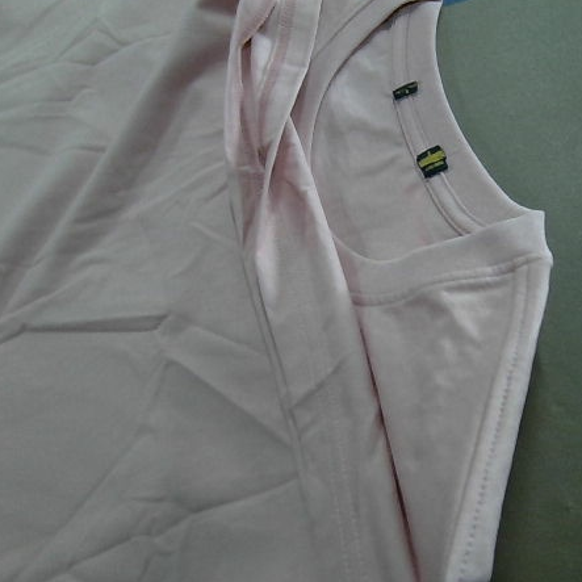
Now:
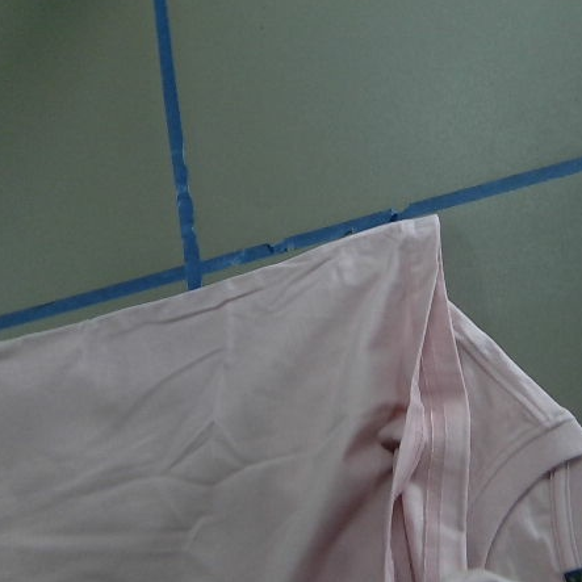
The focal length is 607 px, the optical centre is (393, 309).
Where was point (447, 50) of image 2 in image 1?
out of view
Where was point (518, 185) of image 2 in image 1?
out of view
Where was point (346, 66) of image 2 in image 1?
out of view
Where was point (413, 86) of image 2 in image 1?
out of view
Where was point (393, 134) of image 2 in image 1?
out of view
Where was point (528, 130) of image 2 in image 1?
out of view
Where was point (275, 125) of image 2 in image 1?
out of view
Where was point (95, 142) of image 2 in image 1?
out of view
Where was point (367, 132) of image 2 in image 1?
out of view
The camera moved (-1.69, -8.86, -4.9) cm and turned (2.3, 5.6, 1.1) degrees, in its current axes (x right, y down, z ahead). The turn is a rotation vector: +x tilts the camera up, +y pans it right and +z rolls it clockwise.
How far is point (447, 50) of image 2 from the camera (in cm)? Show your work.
Match in image 1: out of view, so can't triangulate
Depth by eye ≈ 41.9 cm
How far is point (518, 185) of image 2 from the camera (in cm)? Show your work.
Match in image 1: out of view, so can't triangulate
Depth by eye ≈ 36.9 cm
